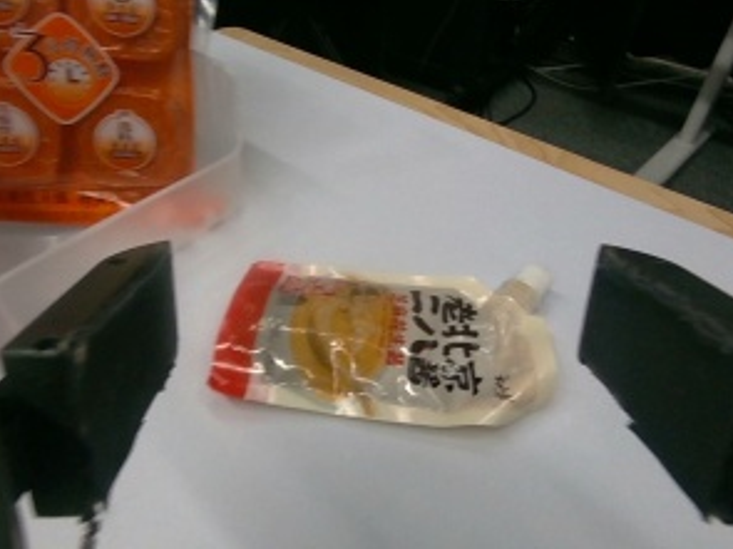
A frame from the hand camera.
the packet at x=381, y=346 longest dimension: 6.4in
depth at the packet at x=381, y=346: 10.2in
